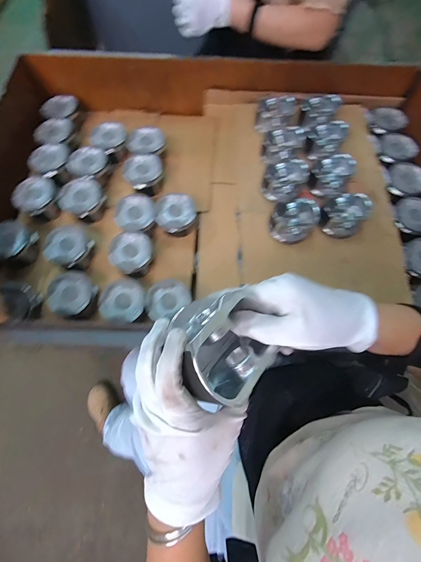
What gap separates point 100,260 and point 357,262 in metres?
0.580

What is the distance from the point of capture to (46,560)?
84.6 centimetres

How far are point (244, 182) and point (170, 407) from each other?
0.614 m

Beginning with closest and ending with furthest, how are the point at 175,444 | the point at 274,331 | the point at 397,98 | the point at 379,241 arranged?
the point at 175,444 → the point at 274,331 → the point at 379,241 → the point at 397,98

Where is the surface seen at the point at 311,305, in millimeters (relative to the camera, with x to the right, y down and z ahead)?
(87, 21, 236)

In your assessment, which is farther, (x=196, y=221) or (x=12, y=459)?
(x=12, y=459)

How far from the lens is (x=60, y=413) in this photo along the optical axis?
103.4 cm

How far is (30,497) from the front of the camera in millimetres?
915

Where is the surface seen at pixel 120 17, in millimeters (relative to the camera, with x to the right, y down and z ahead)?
(-351, -1029, 1063)

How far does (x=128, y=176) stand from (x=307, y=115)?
1.521 feet

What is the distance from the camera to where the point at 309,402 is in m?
0.378

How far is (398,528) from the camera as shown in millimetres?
182

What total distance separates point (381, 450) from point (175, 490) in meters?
0.168

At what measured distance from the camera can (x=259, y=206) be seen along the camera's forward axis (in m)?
0.636

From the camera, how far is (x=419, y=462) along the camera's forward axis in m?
0.195

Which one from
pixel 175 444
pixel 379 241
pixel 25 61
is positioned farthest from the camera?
pixel 25 61

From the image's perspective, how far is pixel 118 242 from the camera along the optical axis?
595mm

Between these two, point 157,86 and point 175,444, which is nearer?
point 175,444

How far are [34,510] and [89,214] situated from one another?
99.5 cm

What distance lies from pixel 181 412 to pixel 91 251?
52.4 centimetres

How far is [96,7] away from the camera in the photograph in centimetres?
103.6

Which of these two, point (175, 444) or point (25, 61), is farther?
point (25, 61)

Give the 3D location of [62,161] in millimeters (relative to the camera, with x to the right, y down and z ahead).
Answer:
(-373, -302, 687)
